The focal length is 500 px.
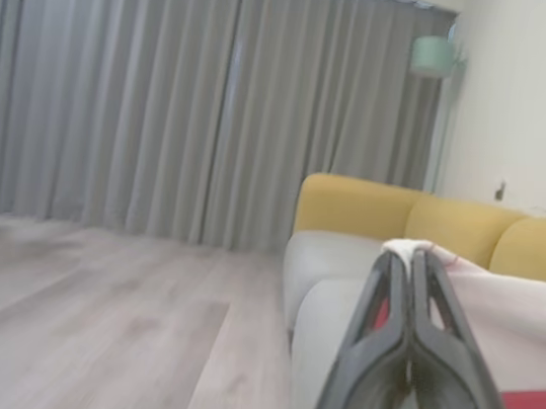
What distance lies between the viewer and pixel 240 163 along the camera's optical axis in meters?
3.695

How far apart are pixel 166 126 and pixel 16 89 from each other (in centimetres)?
92.3

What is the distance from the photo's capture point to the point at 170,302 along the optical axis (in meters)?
2.307

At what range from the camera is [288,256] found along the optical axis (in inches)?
97.92

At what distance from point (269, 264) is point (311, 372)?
2.299 meters

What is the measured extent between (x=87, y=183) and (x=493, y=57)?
2751mm

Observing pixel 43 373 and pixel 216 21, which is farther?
pixel 216 21

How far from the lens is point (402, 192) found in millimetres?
2889

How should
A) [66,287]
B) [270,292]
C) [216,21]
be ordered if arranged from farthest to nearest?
[216,21] → [270,292] → [66,287]

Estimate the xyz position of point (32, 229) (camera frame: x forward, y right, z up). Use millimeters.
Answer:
(3423, -1411, -159)

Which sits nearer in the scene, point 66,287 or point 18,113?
point 66,287

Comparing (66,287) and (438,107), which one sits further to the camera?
(438,107)

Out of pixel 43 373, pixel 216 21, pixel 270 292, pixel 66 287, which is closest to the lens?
pixel 43 373

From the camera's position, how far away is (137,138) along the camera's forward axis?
3696 mm

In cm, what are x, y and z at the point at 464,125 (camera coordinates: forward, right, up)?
(300.1, 119.7, 51.4)

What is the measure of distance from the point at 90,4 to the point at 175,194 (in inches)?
52.82

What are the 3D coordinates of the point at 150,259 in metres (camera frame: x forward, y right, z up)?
(3.049, -0.666, -0.318)

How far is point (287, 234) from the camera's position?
3.695m

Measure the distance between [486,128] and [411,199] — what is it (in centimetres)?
59.4

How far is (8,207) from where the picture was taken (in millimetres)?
3694

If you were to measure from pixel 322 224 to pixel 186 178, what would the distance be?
1.246 meters

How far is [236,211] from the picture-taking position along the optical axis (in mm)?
3707

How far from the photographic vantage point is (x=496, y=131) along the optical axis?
8.109 feet
